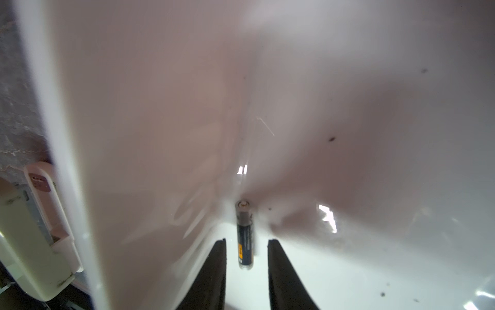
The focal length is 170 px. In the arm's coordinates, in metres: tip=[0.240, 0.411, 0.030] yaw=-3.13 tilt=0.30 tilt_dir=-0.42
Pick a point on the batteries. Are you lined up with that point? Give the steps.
Batteries: pixel (243, 235)
Going straight down, the gripper lands at: (249, 237)
Gap right in the picture ≈ -0.003 m
Gap up in the picture ≈ 0.001 m
Picture right, in the arm's axes = (cos(yaw), sin(yaw)) = (cos(-3.13), sin(-3.13)) = (-1.000, -0.012)
Picture up, in the arm's axes = (-sin(yaw), cos(yaw)) = (0.012, -1.000)
Move = gap right × picture right + gap up × picture up = -0.003 × (-1.000, -0.012) + 0.001 × (0.012, -1.000) = (0.003, -0.001) m
New position = tip + move = (0.240, 0.411) + (0.003, -0.001) = (0.243, 0.410) m
Length of the move = √(0.003² + (-0.001)²) = 0.003 m
Lined up (within 0.02 m)? 0.003 < 0.02, so yes
